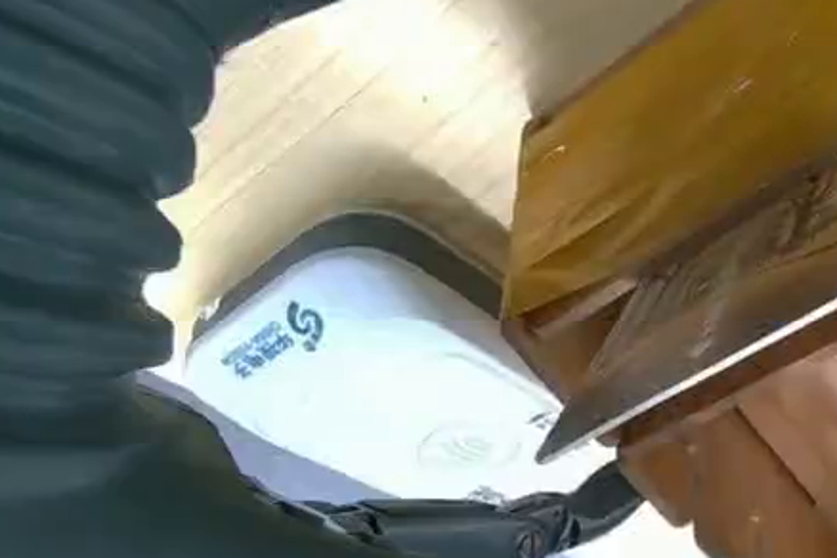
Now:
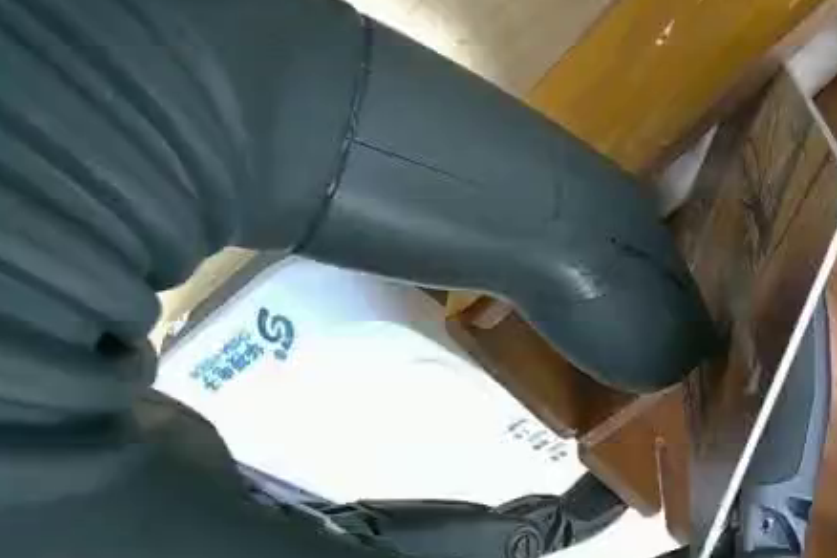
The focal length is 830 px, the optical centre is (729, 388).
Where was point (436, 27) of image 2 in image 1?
[467, 27]
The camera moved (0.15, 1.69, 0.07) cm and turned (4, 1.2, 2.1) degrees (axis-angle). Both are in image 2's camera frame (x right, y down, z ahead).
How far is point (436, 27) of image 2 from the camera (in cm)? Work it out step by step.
Same point in image 1: (467, 27)
Lens distortion: small
Corrected for the turn = (467, 27) rotated by (-4, -1.2, -2.1) degrees = (443, 102)
Disparity in y = 102 - 27 = 75 px
Pixels from centre = 102 - 388 = -286 px
Depth = (focal length * move down - pixels from centre * move ahead) / disparity = (830 * 1.69 - (-286) * 0.07) / 75 = (1402.7 - (-20.02)) / 75 = 1422.72 / 75 = 19.0 cm
